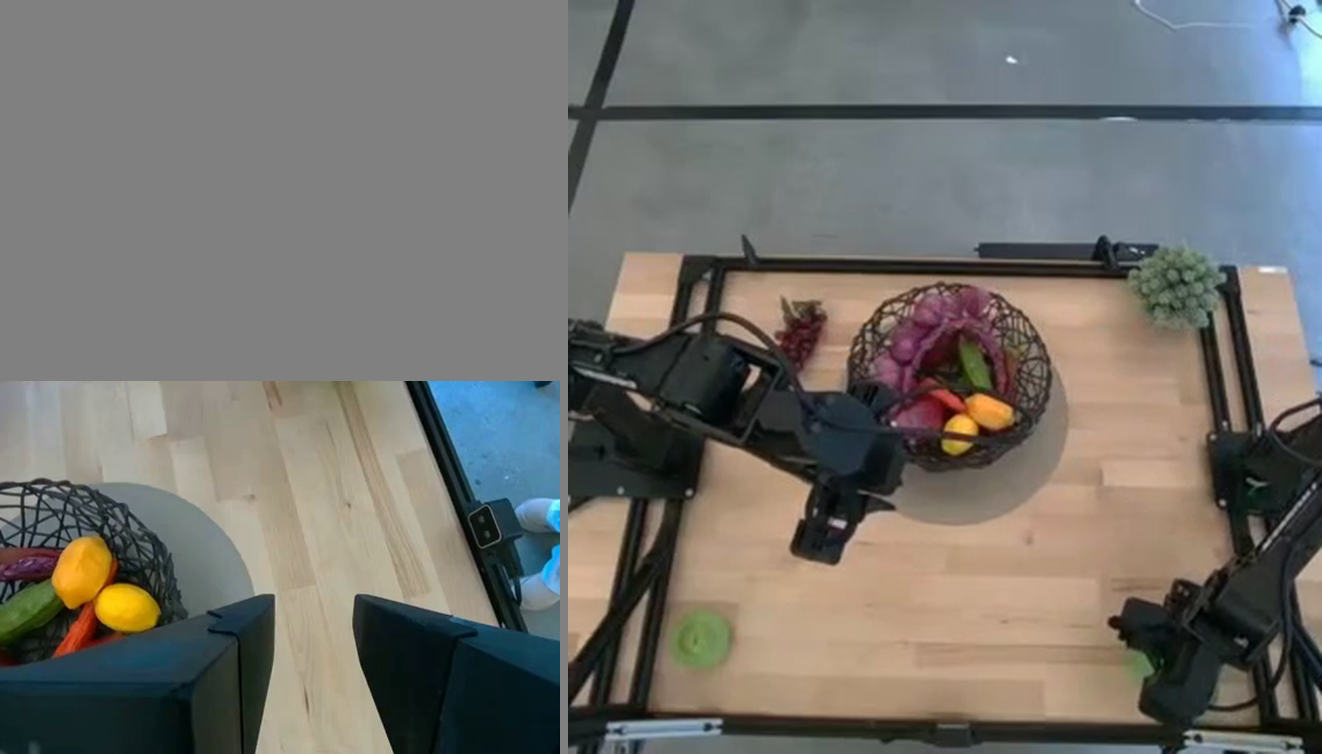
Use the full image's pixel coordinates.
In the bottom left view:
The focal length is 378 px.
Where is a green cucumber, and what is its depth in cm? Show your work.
Pixel: (17, 615)
Edge pixels: (5, 603), (23, 635)
Apparent size = sqrt((23 - 5)**2 + (635 - 603)**2) = 37 px
Physical size ~ 3.9 cm
Depth = focal length * physical size / apparent size = 378 * 3.9 / 37 = 39.8 cm
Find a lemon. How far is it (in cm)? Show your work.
Pixel: (126, 609)
Edge pixels: (94, 608), (159, 608)
Apparent size = 159 - 94 = 65 px
Physical size ~ 6.4 cm
Depth = focal length * physical size / apparent size = 378 * 6.4 / 65 = 37.2 cm
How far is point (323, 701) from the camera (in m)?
0.41
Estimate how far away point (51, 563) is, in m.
0.40
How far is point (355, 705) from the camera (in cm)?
40.2
